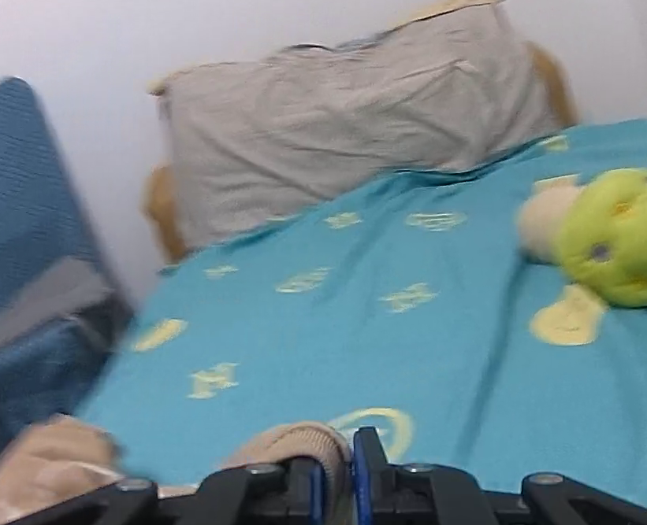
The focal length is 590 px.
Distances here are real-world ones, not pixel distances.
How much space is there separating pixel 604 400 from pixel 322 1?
3.214 ft

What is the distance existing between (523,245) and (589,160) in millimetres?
317

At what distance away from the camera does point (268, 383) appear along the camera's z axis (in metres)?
0.484

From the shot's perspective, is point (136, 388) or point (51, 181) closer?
point (136, 388)

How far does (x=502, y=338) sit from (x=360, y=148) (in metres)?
0.571

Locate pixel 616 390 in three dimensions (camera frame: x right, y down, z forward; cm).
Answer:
(17.2, 7.3, 30.9)

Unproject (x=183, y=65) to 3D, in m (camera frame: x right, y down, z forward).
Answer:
(-0.280, -0.398, 1.112)

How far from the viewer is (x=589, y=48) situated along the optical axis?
1.080m

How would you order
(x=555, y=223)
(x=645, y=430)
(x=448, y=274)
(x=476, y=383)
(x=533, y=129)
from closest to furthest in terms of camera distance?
(x=645, y=430), (x=476, y=383), (x=555, y=223), (x=448, y=274), (x=533, y=129)

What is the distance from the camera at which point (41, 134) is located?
1.153 meters

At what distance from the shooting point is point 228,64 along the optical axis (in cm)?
101.4

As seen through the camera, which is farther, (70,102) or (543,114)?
(70,102)

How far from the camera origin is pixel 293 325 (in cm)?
57.8

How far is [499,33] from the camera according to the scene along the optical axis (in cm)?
95.2

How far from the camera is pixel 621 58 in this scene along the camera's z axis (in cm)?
108.4

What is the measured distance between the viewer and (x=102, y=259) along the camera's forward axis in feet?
4.071

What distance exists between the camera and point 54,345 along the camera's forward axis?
86.6 cm

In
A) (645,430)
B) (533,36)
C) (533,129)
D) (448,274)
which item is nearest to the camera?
(645,430)

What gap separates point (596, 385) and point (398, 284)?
0.280 m

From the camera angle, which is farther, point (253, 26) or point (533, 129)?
point (253, 26)

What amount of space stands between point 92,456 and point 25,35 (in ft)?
3.699

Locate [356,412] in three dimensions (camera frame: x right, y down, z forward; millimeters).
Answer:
(22, 102, 391)

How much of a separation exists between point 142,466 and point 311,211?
0.563 m
